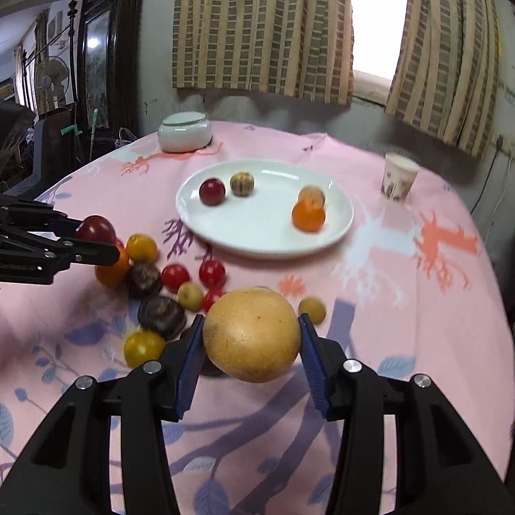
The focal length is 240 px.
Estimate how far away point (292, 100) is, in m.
0.93
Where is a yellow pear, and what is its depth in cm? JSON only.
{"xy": [252, 335], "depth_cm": 9.3}
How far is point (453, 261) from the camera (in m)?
0.27
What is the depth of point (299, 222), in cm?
30.9
